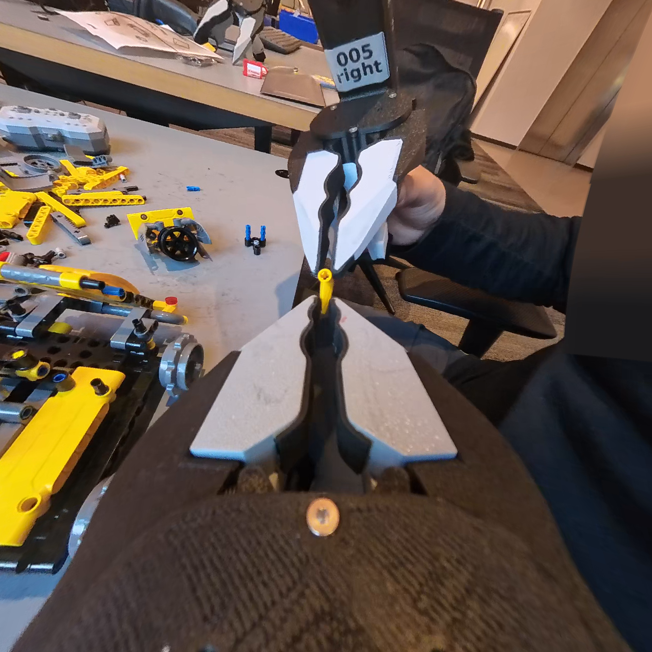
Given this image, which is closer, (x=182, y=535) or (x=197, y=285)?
(x=182, y=535)

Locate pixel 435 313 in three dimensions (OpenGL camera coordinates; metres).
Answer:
(0.560, 0.063, -1.394)

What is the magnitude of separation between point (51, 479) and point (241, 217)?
12.23 inches

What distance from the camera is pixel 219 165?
0.437 m

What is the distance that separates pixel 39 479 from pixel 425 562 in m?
0.149

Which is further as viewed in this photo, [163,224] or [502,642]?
[163,224]

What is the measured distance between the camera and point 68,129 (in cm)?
34.0

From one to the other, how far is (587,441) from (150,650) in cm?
22.9

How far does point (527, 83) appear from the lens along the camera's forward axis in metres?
4.097

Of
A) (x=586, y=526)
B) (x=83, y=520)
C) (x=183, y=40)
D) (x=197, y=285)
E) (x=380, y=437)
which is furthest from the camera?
(x=183, y=40)

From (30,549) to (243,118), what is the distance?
0.604m

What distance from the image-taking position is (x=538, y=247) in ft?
1.021

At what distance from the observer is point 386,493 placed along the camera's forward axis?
0.185 ft

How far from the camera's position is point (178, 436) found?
0.068m

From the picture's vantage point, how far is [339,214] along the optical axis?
20.5 centimetres

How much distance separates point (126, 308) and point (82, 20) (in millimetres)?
623

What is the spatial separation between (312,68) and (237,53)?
351 mm

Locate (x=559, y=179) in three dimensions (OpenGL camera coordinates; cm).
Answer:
(351.7, 221.3, -412.1)

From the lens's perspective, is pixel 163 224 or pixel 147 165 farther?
pixel 147 165

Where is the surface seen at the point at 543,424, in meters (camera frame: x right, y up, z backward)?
(0.153, -0.069, -0.192)

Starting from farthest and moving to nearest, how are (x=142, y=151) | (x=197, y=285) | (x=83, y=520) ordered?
(x=142, y=151)
(x=197, y=285)
(x=83, y=520)

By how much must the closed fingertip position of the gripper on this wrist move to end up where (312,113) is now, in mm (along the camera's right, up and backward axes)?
(-22, 344, -310)

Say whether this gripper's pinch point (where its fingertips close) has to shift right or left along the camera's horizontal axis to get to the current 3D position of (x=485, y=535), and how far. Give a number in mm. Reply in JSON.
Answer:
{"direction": "right", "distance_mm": 28}

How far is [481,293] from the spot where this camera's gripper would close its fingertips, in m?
0.368

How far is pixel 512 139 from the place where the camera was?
466.8cm

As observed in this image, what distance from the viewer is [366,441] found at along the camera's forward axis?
0.222 ft

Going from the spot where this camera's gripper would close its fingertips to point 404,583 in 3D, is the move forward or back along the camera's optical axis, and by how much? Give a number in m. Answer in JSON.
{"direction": "back", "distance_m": 0.110}
